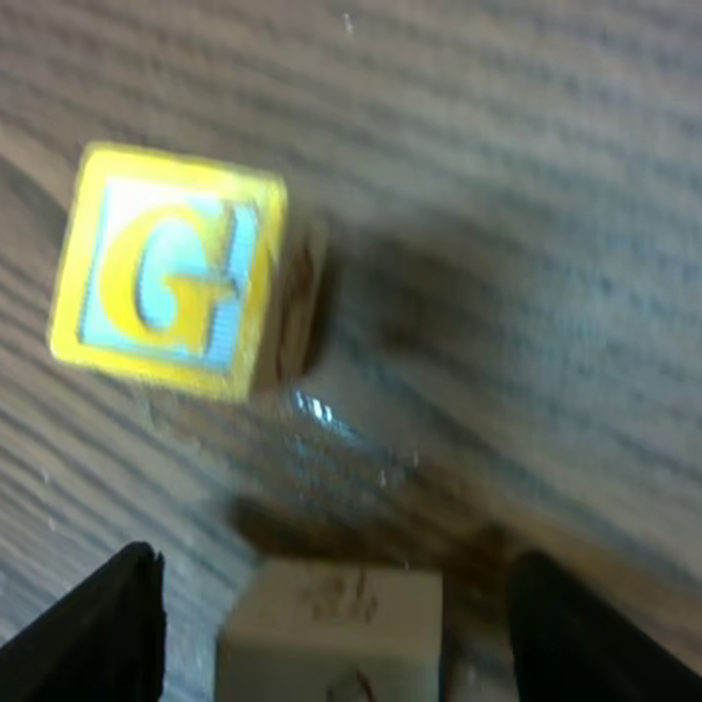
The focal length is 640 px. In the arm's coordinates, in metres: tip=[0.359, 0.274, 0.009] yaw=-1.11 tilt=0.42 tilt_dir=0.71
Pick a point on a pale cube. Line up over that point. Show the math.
Pale cube: at (328, 628)
Where the gripper would land: (349, 580)
Error right in the picture ≈ -0.001 m
Error up in the picture ≈ -0.003 m
Picture right, in the arm's axes = (cos(yaw), sin(yaw)) = (cos(-1.11), sin(-1.11)) = (0.445, -0.896)
Picture up, in the arm's axes = (-sin(yaw), cos(yaw)) = (0.896, 0.445)
Move = error right × picture right + error up × picture up = -0.001 × (0.445, -0.896) + (-0.003) × (0.896, 0.445) = (-0.003, 0.000) m
Goal = tip + move = (0.359, 0.274) + (-0.003, 0.000) = (0.356, 0.274) m
Distance to move = √((-0.003)² + 0.000²) = 0.003 m
Lined up to begin with (within 0.02 m)? 0.003 < 0.02, so yes
